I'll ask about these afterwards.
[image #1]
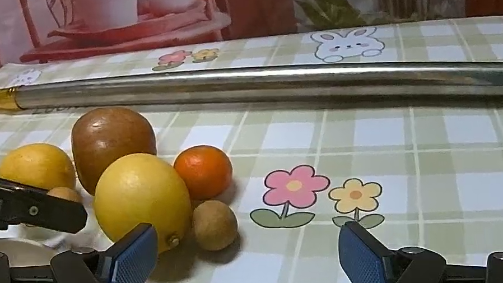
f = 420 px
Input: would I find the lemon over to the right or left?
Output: left
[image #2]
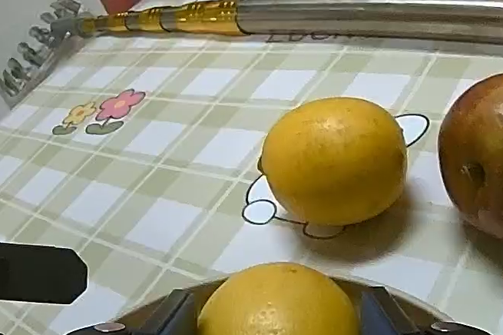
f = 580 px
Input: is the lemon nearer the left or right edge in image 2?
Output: right
